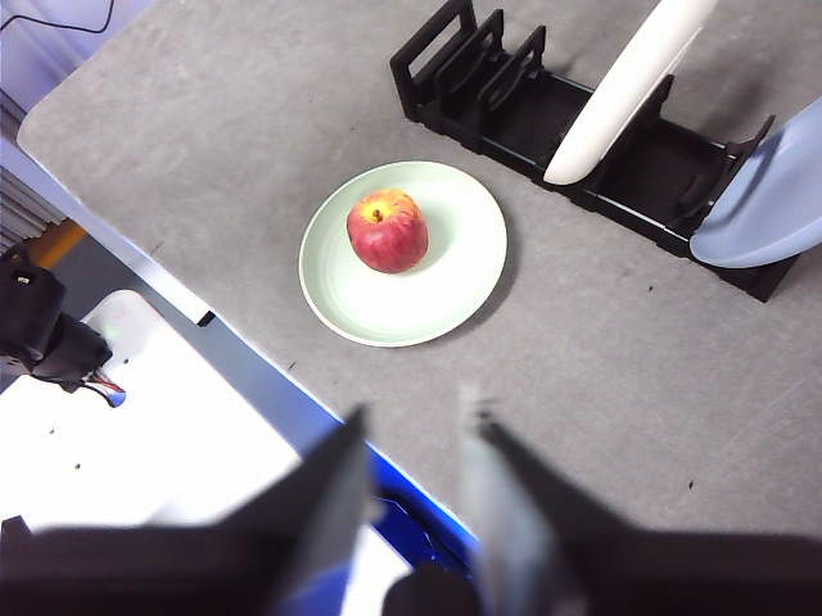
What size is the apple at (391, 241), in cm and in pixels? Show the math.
Actual size ≈ 7.5 cm
Edge pixels: (372, 192), (403, 270)
Size in pixels = √((403 − 372)² + (270 − 192)²) = 84 px
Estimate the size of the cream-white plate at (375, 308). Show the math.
Actual size ≈ 19.8 cm
Edge pixels: (299, 254), (505, 254)
Size in pixels = 505 − 299 = 206 px
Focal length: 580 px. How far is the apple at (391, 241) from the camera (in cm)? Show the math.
Distance = focal length × actual size ÷ size in pixels = 580 × 7.5 ÷ 84 = 51.8 cm
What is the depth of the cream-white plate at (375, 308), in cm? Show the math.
Distance = focal length × actual size ÷ size in pixels = 580 × 19.8 ÷ 206 = 55.7 cm
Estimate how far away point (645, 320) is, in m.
0.496
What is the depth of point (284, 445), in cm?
51.0
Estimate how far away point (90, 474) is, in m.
0.530
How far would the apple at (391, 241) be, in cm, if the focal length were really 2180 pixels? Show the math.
Distance = focal length × actual size ÷ size in pixels = 2180 × 7.5 ÷ 84 = 194.6 cm
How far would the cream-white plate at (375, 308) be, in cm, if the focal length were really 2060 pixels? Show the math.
Distance = focal length × actual size ÷ size in pixels = 2060 × 19.8 ÷ 206 = 198.0 cm
